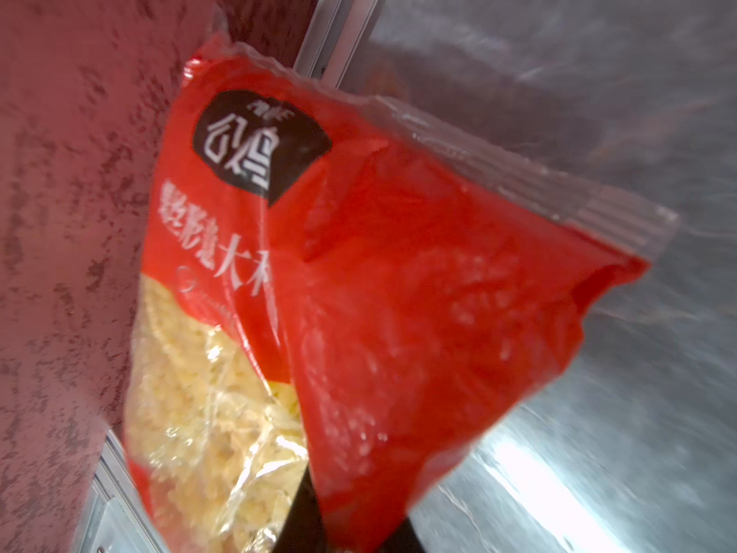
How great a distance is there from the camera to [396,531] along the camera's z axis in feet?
0.208

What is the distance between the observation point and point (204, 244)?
10.1cm

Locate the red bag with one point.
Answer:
[386, 311]

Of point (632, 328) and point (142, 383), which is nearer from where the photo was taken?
point (632, 328)

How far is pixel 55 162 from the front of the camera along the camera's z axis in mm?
109

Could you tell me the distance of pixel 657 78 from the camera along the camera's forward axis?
0.085 meters

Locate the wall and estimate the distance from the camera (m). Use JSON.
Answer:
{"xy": [4, 240], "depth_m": 0.110}

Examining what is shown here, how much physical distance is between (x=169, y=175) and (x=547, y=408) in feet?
0.501

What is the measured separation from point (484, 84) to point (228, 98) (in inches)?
3.26

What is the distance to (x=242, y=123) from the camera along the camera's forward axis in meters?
0.096

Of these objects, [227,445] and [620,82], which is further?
[227,445]

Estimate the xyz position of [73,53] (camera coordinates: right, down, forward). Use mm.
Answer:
(-98, -69, 96)

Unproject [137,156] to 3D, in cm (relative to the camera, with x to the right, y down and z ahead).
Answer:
(-10.4, -5.0, 13.2)

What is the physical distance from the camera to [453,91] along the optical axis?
0.338ft

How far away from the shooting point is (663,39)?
0.273 ft

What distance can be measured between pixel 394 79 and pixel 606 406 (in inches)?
4.77

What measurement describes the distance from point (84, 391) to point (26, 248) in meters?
0.123

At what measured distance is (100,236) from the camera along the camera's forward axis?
0.459ft

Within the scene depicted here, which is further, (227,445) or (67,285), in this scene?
(67,285)
